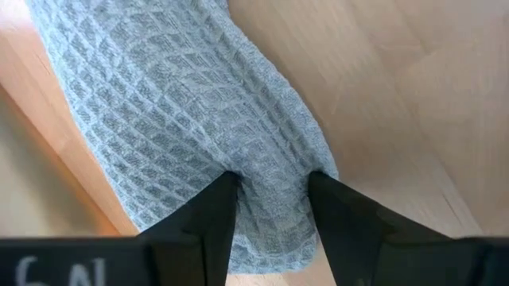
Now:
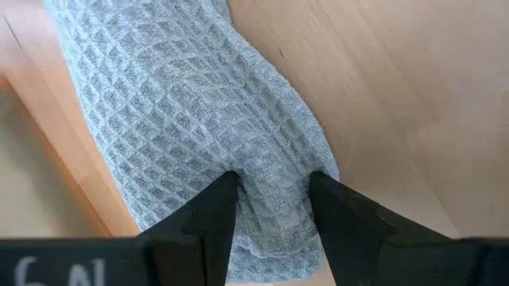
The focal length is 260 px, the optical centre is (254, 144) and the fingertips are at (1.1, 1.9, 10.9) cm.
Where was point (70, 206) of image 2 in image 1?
[51, 179]
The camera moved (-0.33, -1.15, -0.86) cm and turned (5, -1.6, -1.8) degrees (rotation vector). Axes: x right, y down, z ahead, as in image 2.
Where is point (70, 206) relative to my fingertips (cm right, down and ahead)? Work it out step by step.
Same point in image 1: (51, 179)
Lens distortion: small
Corrected for the turn = (51, 179) rotated by (-5, 1.6, 1.8) degrees = (58, 195)
Disparity in x = 58 - 70 = -12 px
Pixels from centre = 58 - 254 = -196 px
Depth = (focal length × move right - pixels from centre × move ahead) / disparity = (260 × (-0.33) - (-196) × (-0.86)) / (-12) = (-85.8 - 168.56) / (-12) = -254.36 / (-12) = 21.2 cm
Right of the camera ≈ -15.2 cm
Down from the camera ≈ 5.2 cm
Offset = (right, down, depth) - fingertips = (-15.2, 5.2, 21.2) - (1.1, 1.9, 10.9) = (-16.3, 3.3, 10.3) cm
Between the fingers? no
